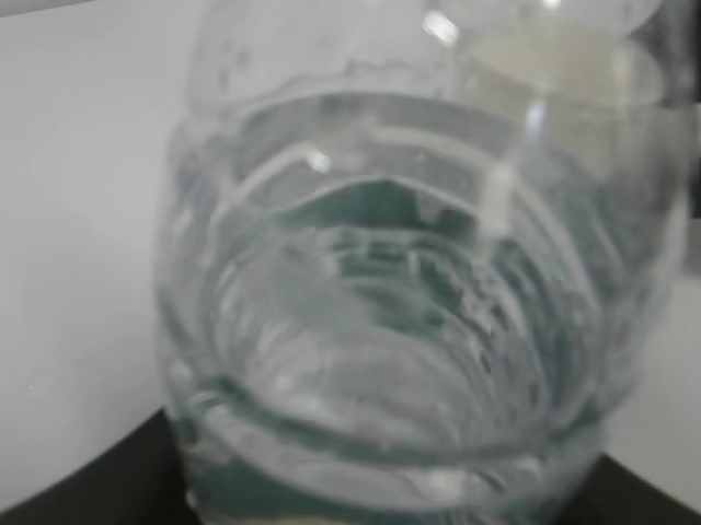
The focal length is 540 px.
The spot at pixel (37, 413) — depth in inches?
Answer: around 6.2in
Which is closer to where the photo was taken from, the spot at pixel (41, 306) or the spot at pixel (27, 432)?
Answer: the spot at pixel (27, 432)
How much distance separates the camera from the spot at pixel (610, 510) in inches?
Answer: around 2.7in
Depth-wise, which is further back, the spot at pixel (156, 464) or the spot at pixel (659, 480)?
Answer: the spot at pixel (659, 480)
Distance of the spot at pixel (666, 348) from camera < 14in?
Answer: yes
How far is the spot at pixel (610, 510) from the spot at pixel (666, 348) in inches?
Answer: around 5.7in
